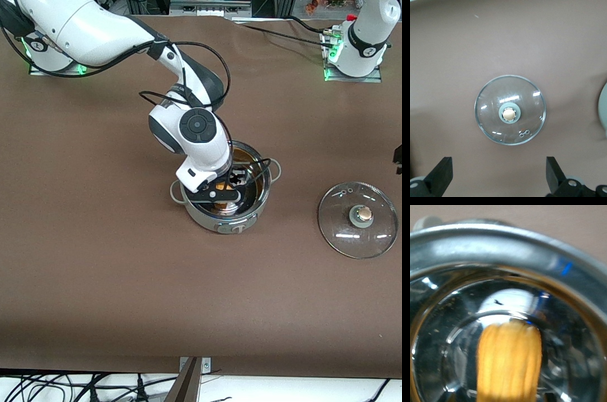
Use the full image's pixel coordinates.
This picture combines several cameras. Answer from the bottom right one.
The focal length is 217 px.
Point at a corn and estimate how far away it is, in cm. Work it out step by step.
Position in the image: (508, 379)
Edge pixels: (476, 387), (536, 389)
Apparent size = sqrt((536 - 476)^2 + (389 - 387)^2) = 60 px
Real size ≈ 4.8 cm
Depth = focal length * real size / apparent size = 217 * 4.8 / 60 = 17.4 cm
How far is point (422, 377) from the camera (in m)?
0.20
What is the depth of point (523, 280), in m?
0.17
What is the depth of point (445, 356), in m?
0.20
